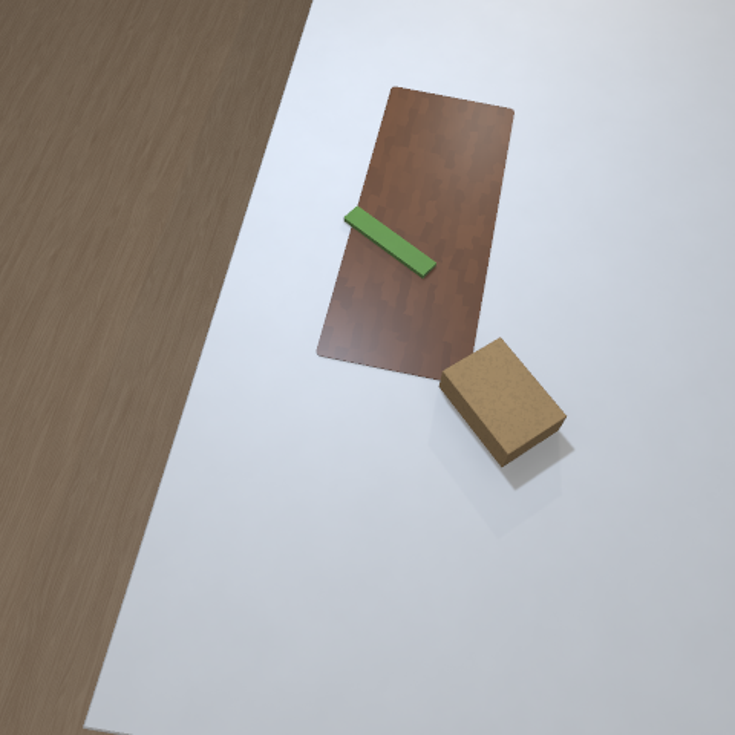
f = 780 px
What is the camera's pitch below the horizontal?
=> 62°
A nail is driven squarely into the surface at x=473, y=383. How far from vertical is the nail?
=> 0°
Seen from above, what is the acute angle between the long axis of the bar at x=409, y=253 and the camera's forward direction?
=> 52°
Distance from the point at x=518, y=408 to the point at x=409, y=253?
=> 29.3 centimetres
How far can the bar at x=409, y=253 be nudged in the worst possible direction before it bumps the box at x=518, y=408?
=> 15.2 centimetres
